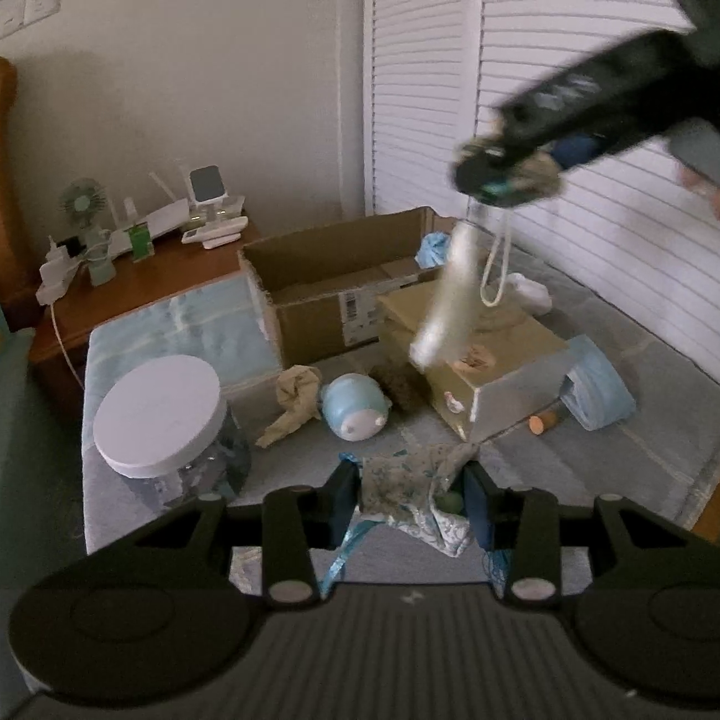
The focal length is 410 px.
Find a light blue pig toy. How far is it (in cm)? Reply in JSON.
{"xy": [356, 407], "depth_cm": 27.5}
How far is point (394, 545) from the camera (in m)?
0.239
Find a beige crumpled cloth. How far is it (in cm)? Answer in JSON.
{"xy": [295, 405], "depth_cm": 29.8}
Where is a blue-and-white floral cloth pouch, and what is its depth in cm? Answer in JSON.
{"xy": [411, 482], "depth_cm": 13.6}
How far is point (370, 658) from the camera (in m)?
0.045
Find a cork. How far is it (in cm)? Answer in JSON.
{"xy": [544, 424], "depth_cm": 29.9}
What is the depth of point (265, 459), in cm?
28.4
